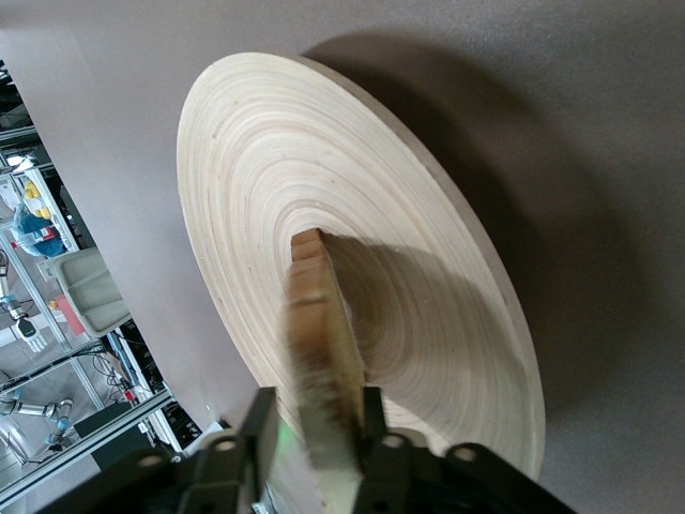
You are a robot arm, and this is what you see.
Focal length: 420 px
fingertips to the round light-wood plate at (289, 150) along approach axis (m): 0.081
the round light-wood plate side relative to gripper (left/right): left
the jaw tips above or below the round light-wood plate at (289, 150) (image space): below
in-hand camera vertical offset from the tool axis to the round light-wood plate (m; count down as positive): -0.111
